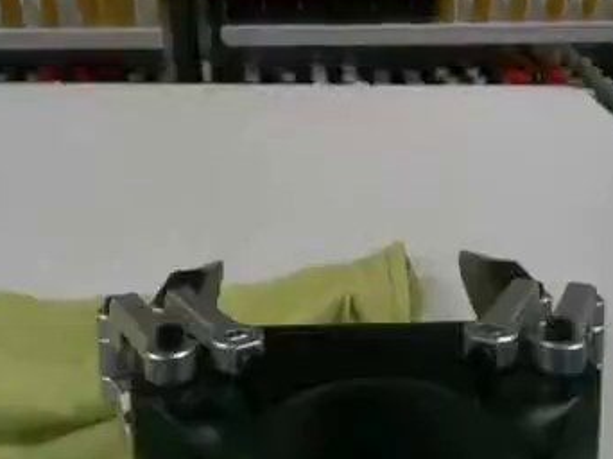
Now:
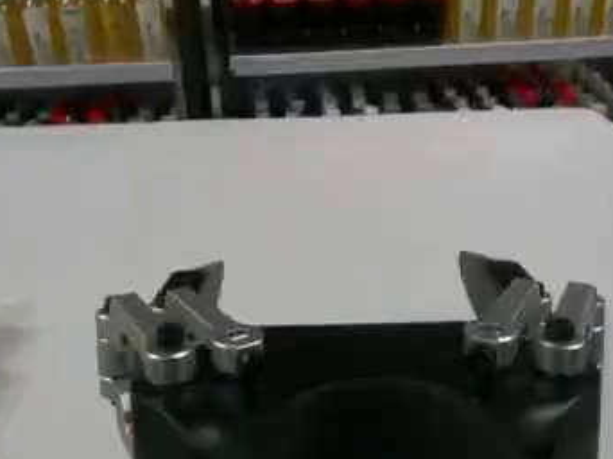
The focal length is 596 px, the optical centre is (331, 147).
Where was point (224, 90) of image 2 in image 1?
[215, 62]
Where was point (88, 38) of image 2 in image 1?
[79, 1]
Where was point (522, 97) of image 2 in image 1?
[513, 79]
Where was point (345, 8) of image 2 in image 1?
out of view
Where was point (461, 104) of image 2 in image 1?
[452, 84]
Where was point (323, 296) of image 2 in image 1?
[300, 254]
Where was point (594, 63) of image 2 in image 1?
[585, 48]
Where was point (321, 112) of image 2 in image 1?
[312, 84]
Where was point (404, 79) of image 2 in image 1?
[396, 57]
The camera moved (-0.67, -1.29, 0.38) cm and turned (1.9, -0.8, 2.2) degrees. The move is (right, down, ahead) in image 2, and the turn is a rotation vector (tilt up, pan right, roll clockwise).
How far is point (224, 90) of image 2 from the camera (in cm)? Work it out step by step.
Match in image 1: (215, 62)
Lens distortion: small
With the camera's turn undone = (215, 62) rotated by (-1.9, 0.8, -2.2) degrees = (221, 87)
Shift in x = 221 - 224 = -3 px, too small to triangulate
Estimated depth ≈ 111.5 cm
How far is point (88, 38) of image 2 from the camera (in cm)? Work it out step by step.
Match in image 1: (79, 1)
Lens distortion: small
With the camera's turn undone = (79, 1) rotated by (-1.9, 0.8, -2.2) degrees = (86, 32)
Shift in y = 32 - 38 = -6 px, too small to triangulate
Estimated depth ≈ 113.5 cm
